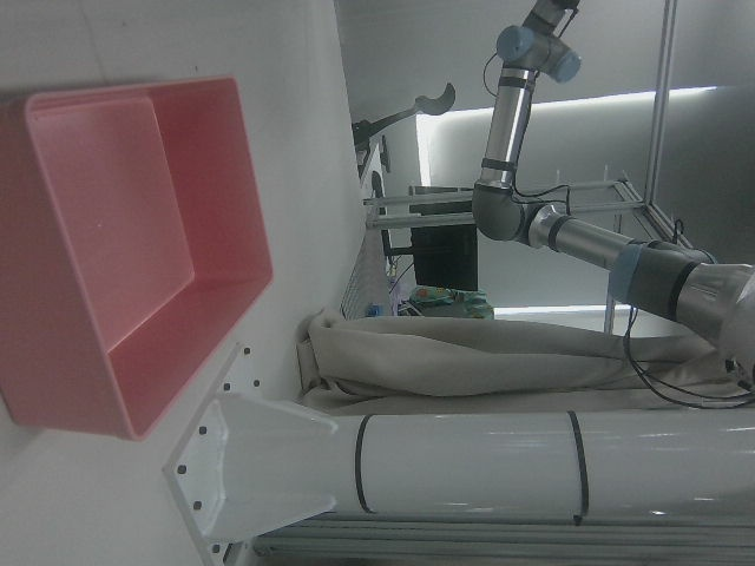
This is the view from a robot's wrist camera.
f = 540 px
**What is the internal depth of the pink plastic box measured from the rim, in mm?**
97

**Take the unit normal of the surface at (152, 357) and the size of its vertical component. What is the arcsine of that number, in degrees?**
1

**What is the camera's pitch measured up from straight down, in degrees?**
81

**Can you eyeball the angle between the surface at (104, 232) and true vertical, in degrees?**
89

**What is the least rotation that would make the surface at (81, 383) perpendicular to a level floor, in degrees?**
4

